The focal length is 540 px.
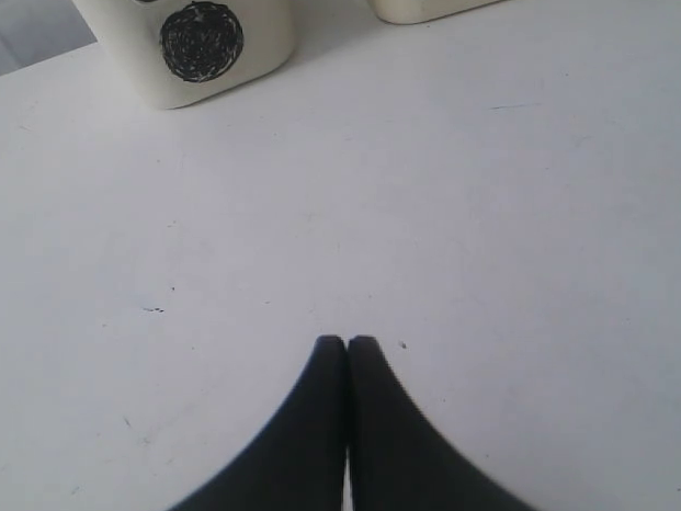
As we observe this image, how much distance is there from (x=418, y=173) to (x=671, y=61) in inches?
7.78

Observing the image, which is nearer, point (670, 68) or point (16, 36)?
point (670, 68)

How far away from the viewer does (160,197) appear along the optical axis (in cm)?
39.5

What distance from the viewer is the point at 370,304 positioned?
11.37 inches

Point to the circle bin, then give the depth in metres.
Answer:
(204, 43), 0.435 metres

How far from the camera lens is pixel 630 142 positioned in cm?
33.0

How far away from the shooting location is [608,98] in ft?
1.187

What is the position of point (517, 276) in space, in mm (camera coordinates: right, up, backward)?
(91, -11, -281)

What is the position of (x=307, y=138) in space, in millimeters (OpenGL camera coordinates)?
(-25, 89, -406)

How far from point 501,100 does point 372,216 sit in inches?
5.53

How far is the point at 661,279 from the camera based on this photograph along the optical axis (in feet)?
0.861

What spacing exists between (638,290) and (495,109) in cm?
17.2

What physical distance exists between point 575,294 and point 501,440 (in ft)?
0.276

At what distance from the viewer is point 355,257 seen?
0.313 m

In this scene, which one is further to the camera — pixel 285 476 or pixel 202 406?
pixel 202 406

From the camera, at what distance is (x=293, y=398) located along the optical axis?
9.0cm

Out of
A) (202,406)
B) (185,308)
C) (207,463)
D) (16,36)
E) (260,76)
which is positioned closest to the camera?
(207,463)

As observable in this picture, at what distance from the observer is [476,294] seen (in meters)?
0.279
